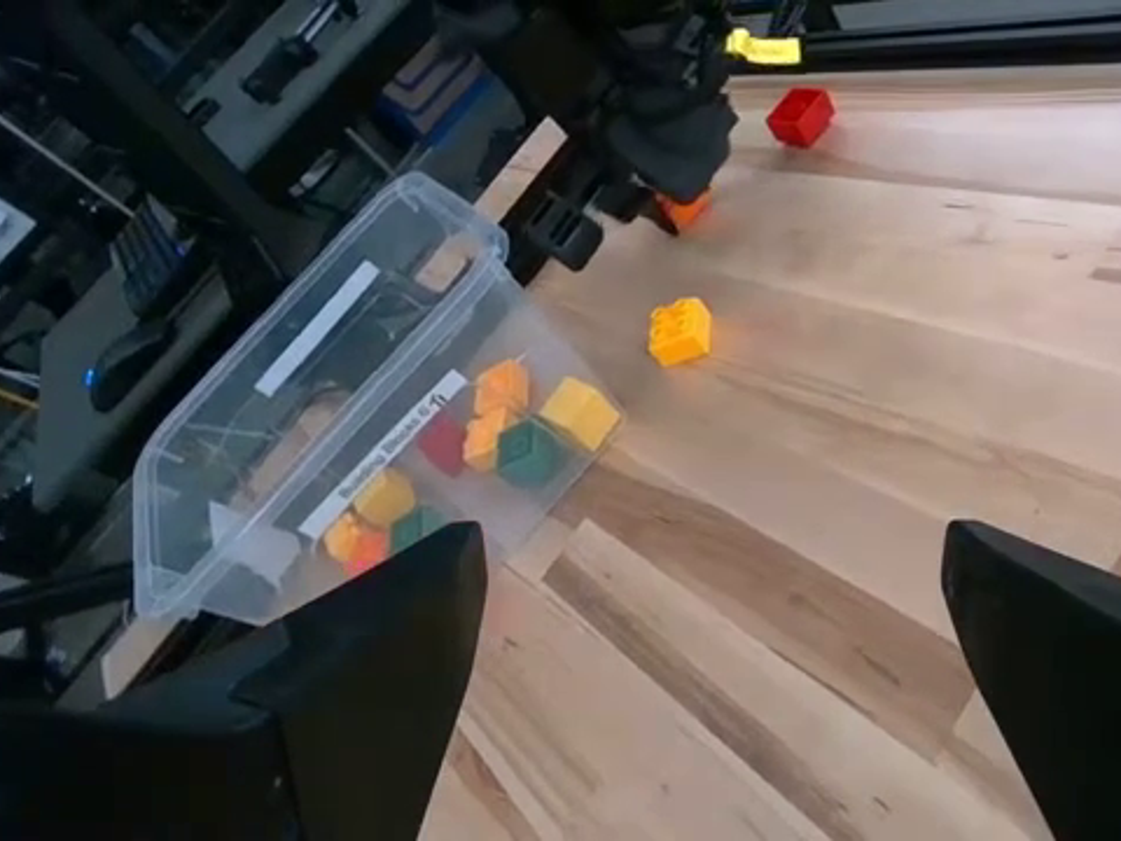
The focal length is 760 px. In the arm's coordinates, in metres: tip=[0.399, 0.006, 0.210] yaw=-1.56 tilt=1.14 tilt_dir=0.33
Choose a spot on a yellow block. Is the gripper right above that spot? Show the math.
Yellow block: pixel (578, 409)
Going straight down, the gripper lands at: (1054, 825)
Gap right in the image ≈ -0.177 m
Gap up in the image ≈ 0.225 m
Image right, in the arm's axes = (cos(yaw), sin(yaw)) = (cos(-1.56), sin(-1.56)) = (0.011, -1.000)
Image up, in the arm's axes = (-sin(yaw), cos(yaw)) = (1.000, 0.011)
Move = gap right × image right + gap up × image up = -0.177 × (0.011, -1.000) + 0.225 × (1.000, 0.011) = (0.223, 0.179) m
Target = tip + move = (0.399, 0.006) + (0.223, 0.179) = (0.622, 0.185) m
Length of the move = √(0.223² + 0.179²) = 0.286 m
Lined up (within 0.02 m)? 0.286 ≥ 0.02, so no
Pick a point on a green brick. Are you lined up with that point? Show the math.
Green brick: pixel (531, 454)
Going straight down, the gripper lands at: (1054, 825)
Gap right in the image ≈ -0.204 m
Gap up in the image ≈ 0.202 m
Image right, in the arm's axes = (cos(yaw), sin(yaw)) = (cos(-1.56), sin(-1.56)) = (0.011, -1.000)
Image up, in the arm's axes = (-sin(yaw), cos(yaw)) = (1.000, 0.011)
Move = gap right × image right + gap up × image up = -0.204 × (0.011, -1.000) + 0.202 × (1.000, 0.011) = (0.200, 0.206) m
Target = tip + move = (0.399, 0.006) + (0.200, 0.206) = (0.599, 0.212) m
Length of the move = √(0.200² + 0.206²) = 0.287 m
Lined up (within 0.02 m)? 0.287 ≥ 0.02, so no
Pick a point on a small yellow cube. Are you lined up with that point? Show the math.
Small yellow cube: pixel (680, 318)
Going straight down, the gripper lands at: (1054, 825)
Gap right in the image ≈ -0.119 m
Gap up in the image ≈ 0.285 m
Image right, in the arm's axes = (cos(yaw), sin(yaw)) = (cos(-1.56), sin(-1.56)) = (0.011, -1.000)
Image up, in the arm's axes = (-sin(yaw), cos(yaw)) = (1.000, 0.011)
Move = gap right × image right + gap up × image up = -0.119 × (0.011, -1.000) + 0.285 × (1.000, 0.011) = (0.284, 0.122) m
Target = tip + move = (0.399, 0.006) + (0.284, 0.122) = (0.683, 0.128) m
Length of the move = √(0.284² + 0.122²) = 0.309 m
Lined up (within 0.02 m)? 0.309 ≥ 0.02, so no
